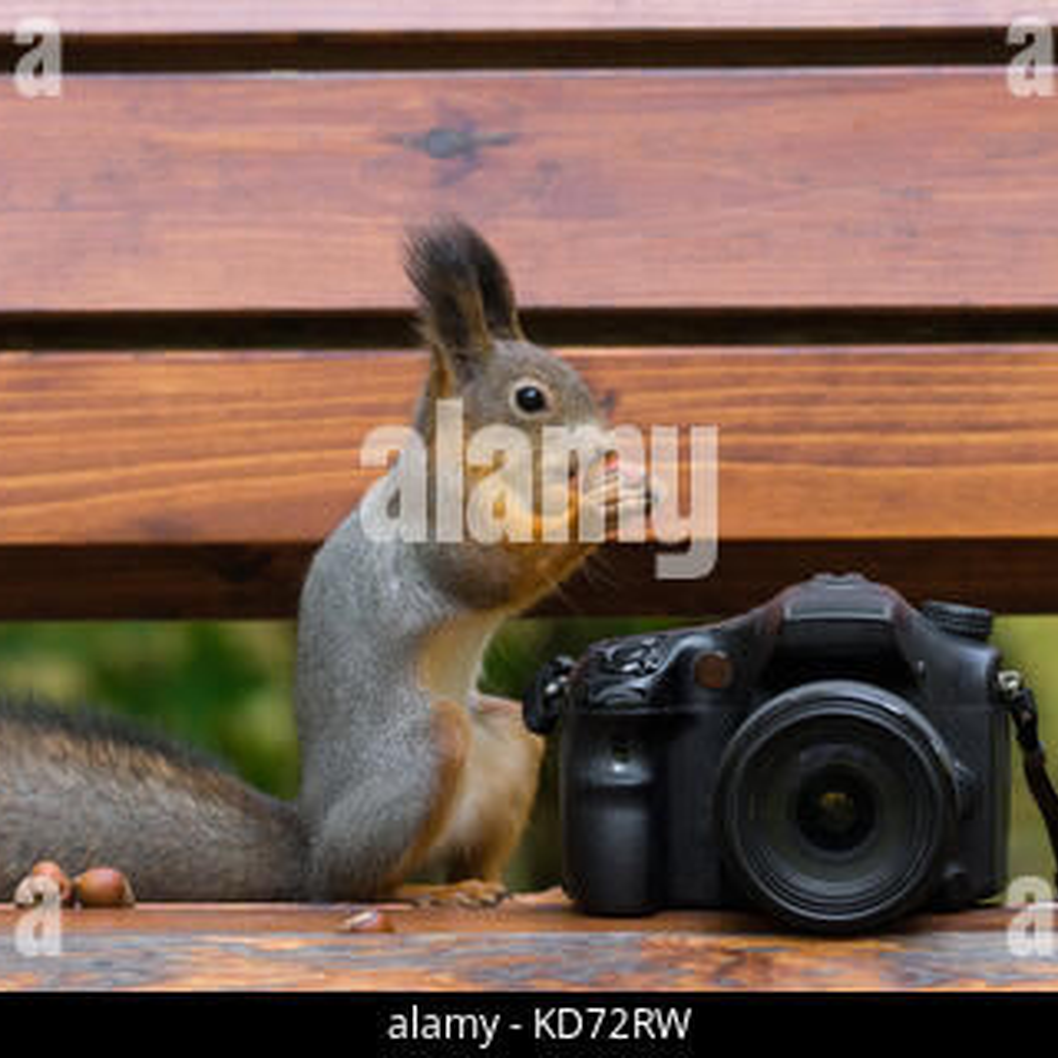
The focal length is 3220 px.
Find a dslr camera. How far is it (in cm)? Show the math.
Location: (785, 762)
Opposite edges: (560, 775), (1010, 748)
Span in pixels = √((1010 − 560)² + (775 − 748)²) = 451 px
True span ≈ 13.5 cm
Depth = focal length × true span ÷ span in pixels = 3220 × 13.5 ÷ 451 = 96.4 cm
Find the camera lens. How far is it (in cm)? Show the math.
Location: (834, 808)
Opposite edges: (821, 930), (848, 682)
Span in pixels = √((848 − 821)² + (930 − 682)²) = 249 px
True span ≈ 7.3 cm
Depth = focal length × true span ÷ span in pixels = 3220 × 7.3 ÷ 249 = 94.4 cm
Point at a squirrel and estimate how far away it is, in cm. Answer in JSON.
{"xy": [352, 695], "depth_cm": 103.8}
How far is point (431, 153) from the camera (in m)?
1.144
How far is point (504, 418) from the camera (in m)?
1.041
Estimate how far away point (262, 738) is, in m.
1.350
